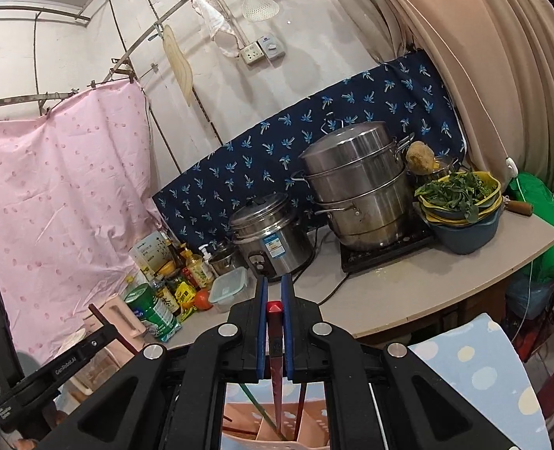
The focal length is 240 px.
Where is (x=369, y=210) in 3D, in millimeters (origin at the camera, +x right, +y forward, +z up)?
(230, 571, 35)

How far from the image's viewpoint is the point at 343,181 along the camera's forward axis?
1.864 feet

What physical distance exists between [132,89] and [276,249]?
1.104 meters

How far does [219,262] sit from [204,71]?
0.908 metres

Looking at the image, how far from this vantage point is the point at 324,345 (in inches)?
2.80

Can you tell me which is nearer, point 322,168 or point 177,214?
point 322,168

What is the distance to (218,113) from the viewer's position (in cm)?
103.2

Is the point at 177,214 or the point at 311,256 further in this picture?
the point at 177,214

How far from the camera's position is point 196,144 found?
43.57 inches

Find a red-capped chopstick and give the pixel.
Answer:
(276, 351)

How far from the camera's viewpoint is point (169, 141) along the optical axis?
1126 mm

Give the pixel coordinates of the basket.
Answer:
[293,449]

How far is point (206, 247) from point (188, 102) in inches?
26.68

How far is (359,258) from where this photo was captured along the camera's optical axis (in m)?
0.644

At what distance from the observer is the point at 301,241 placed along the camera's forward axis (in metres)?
0.828

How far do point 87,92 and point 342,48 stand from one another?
1.200m

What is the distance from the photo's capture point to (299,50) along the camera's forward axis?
2.803 feet

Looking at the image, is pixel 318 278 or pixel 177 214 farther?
pixel 177 214

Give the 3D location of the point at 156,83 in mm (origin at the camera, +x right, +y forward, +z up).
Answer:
(-646, 1012, 759)
